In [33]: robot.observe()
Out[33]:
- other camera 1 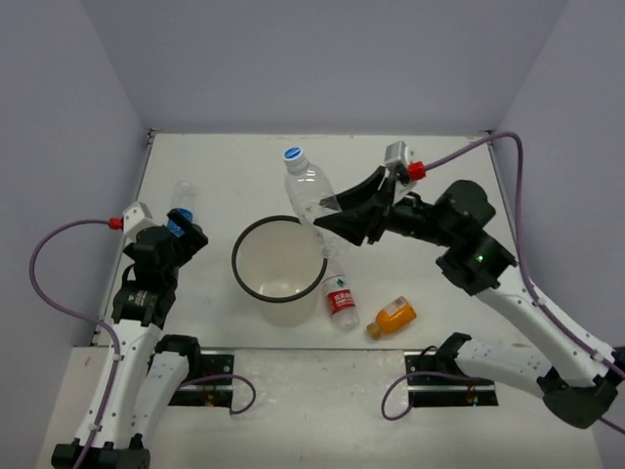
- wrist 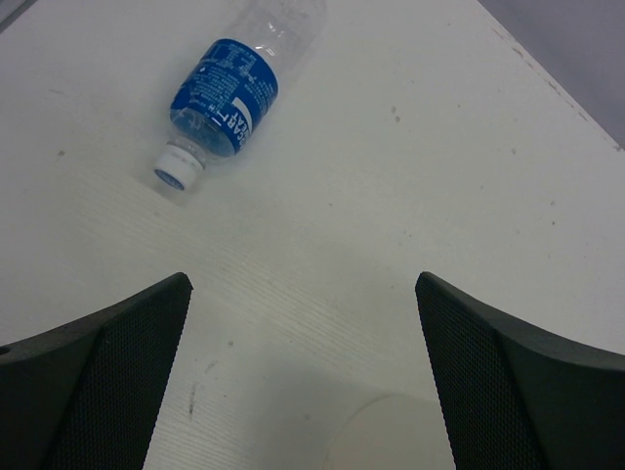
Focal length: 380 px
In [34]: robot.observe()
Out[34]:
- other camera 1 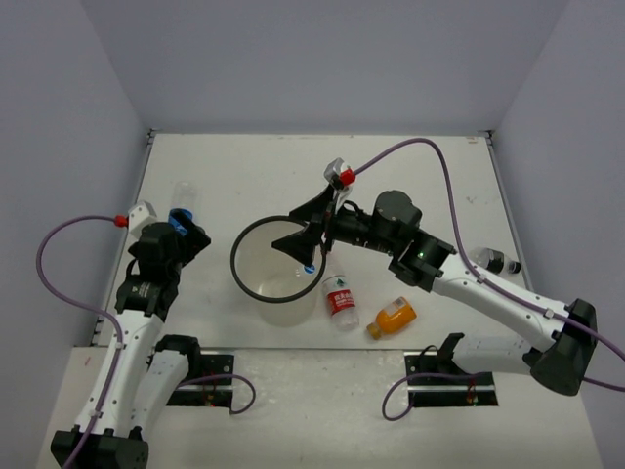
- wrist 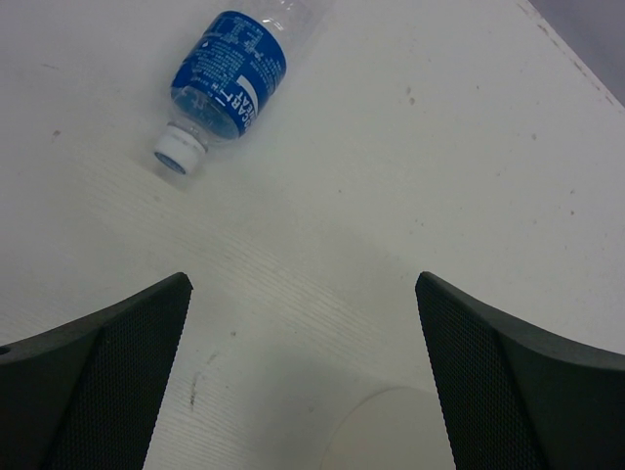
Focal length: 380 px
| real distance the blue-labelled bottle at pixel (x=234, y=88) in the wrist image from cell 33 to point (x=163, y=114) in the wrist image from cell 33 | 78 millimeters |
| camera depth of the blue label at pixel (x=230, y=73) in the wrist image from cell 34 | 252 millimeters |
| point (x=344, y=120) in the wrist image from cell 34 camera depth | 355 millimeters |
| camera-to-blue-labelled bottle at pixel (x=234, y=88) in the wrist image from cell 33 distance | 274 millimeters |
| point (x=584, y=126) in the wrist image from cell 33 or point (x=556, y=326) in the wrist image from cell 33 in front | point (x=556, y=326) in the wrist image from cell 33 |
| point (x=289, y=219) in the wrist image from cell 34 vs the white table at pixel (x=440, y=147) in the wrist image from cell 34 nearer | point (x=289, y=219) in the wrist image from cell 34 |
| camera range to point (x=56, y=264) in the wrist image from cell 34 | 254 millimeters |
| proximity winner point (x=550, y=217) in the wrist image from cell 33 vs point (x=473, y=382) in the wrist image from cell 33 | point (x=473, y=382) in the wrist image from cell 33 |
